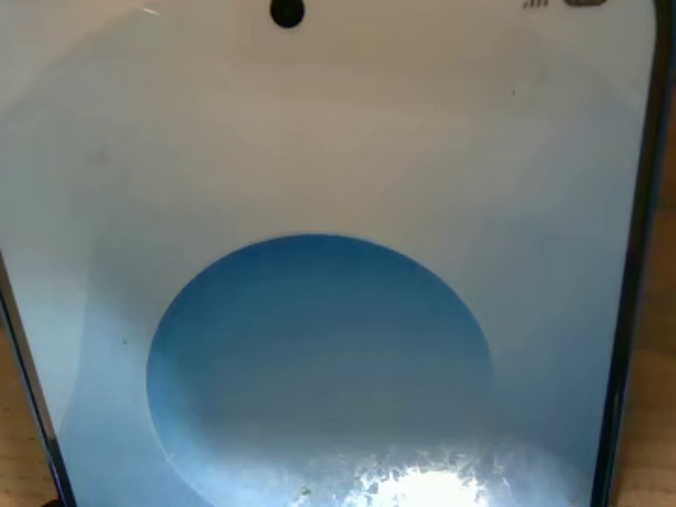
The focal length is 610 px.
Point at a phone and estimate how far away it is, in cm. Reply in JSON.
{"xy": [311, 184], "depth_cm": 6.6}
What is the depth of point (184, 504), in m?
0.08
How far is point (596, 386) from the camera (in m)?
0.08
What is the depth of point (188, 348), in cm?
7.4
